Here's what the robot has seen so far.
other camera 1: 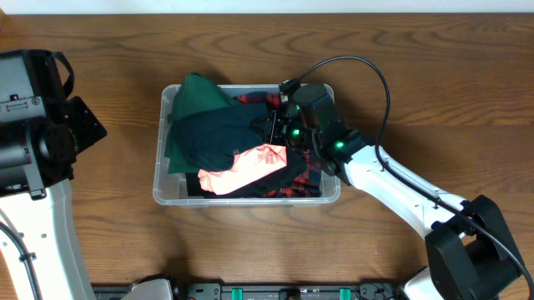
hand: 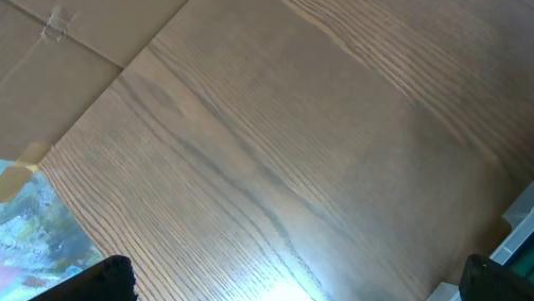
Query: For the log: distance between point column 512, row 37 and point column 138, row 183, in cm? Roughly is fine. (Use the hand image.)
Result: It's about 55cm.
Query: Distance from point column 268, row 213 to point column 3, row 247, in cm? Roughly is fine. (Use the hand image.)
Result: About 55cm.
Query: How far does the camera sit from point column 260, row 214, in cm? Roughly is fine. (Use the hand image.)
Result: Maybe 47cm.
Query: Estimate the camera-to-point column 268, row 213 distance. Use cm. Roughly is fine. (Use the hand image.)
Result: Depth: 46cm.
